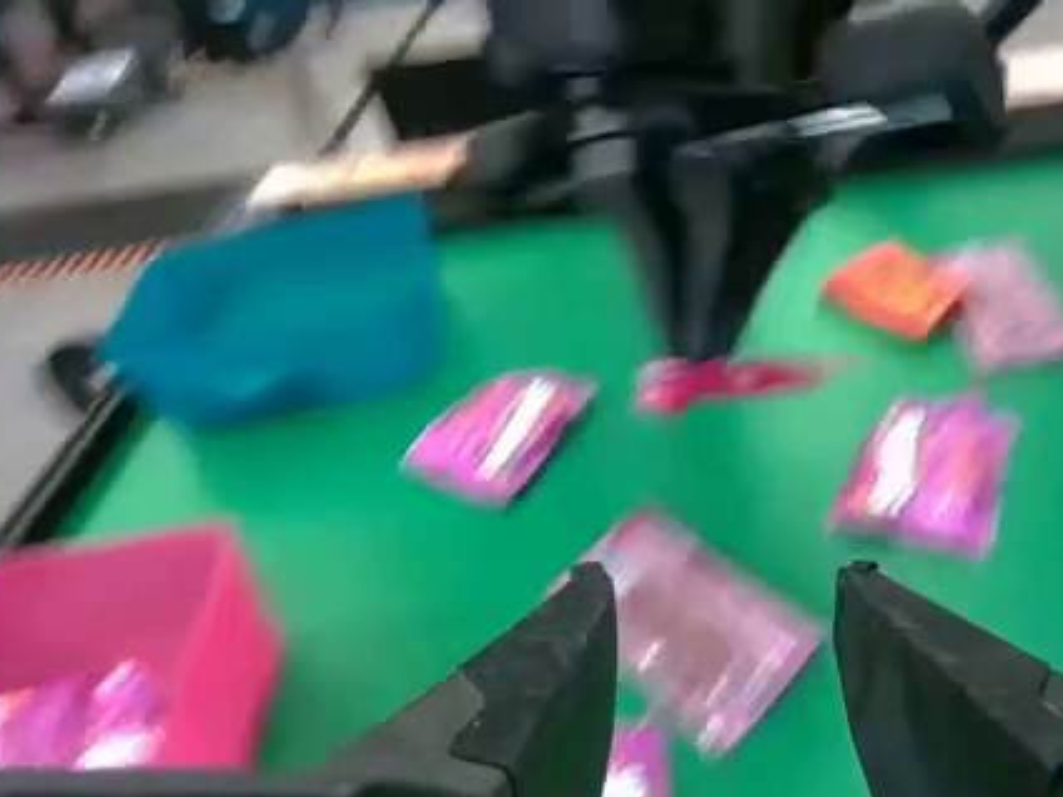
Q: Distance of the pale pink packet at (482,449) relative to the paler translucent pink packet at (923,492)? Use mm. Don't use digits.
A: Two hundred twenty-four millimetres.
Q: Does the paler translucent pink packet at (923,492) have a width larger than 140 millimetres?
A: No.
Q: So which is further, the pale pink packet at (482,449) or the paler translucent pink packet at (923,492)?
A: The pale pink packet.
